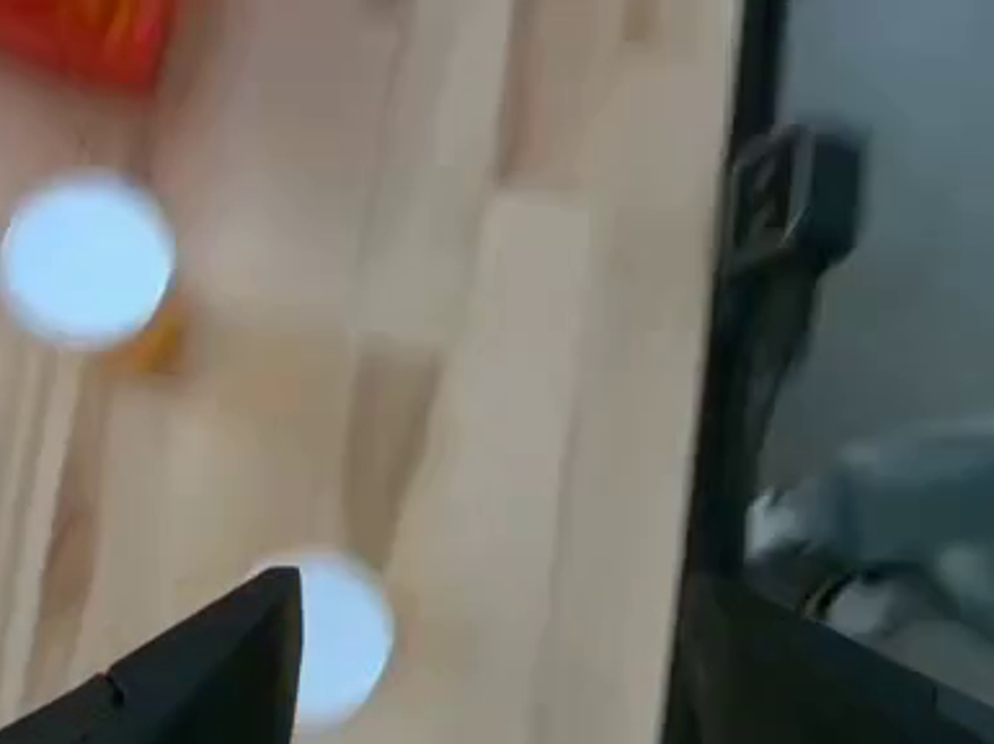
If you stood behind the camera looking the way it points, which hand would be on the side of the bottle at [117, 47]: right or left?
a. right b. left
b. left

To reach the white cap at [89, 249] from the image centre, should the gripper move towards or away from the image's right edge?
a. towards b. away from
b. away from

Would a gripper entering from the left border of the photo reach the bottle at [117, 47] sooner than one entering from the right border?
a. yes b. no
a. yes

